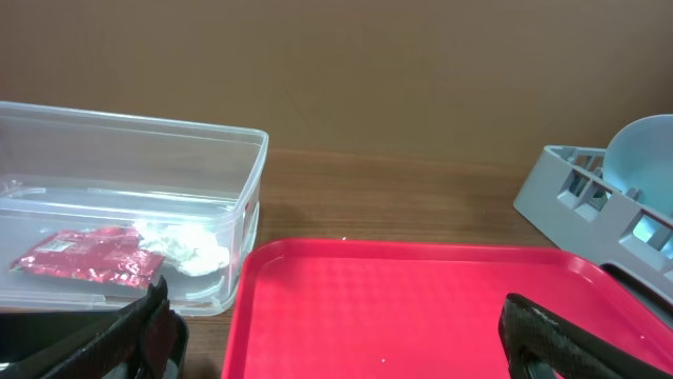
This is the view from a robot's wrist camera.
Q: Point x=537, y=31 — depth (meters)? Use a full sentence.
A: Point x=537, y=31 has a depth from the camera of 0.559m.
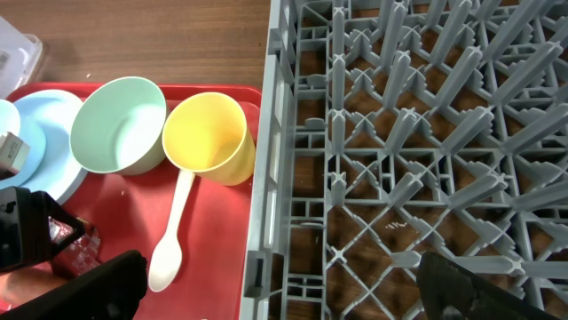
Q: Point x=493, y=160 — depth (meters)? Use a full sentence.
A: Point x=493, y=160 has a depth from the camera of 0.268m.
